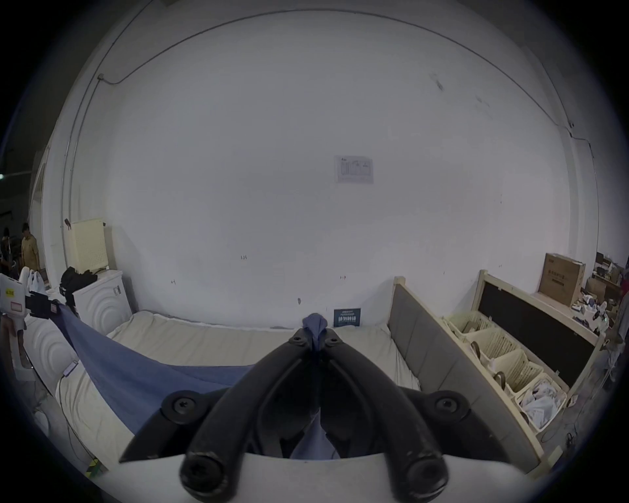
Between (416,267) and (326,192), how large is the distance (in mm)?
745

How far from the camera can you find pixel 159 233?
1.05 metres

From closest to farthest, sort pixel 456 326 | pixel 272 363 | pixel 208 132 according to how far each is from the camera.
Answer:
pixel 272 363
pixel 208 132
pixel 456 326

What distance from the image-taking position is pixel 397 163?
0.97 metres

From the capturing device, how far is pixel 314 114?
0.90 m

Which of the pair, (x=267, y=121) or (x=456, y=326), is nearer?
(x=267, y=121)

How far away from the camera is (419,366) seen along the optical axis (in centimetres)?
61.1

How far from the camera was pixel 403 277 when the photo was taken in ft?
3.41

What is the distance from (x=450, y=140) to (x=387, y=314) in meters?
1.31

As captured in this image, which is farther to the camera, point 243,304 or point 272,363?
point 243,304

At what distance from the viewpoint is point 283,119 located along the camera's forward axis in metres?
0.91

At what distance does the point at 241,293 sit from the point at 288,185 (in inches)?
28.86

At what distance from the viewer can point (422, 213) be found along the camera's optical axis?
102.6 cm

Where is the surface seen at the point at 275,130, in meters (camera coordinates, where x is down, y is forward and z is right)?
(-0.711, 0.924, -0.230)

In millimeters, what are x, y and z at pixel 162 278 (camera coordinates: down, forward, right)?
(209, 1124, -1173)

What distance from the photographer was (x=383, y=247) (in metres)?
1.07

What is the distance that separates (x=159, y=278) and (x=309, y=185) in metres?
1.33

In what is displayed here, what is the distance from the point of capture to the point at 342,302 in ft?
3.75

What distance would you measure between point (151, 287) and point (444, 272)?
2.28 m

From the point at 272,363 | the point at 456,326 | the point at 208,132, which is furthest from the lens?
the point at 456,326

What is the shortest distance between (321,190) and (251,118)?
63.4 centimetres

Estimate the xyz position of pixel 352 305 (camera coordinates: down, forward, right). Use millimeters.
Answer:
(343, 1148, 241)

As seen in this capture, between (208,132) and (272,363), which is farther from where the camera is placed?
(208,132)
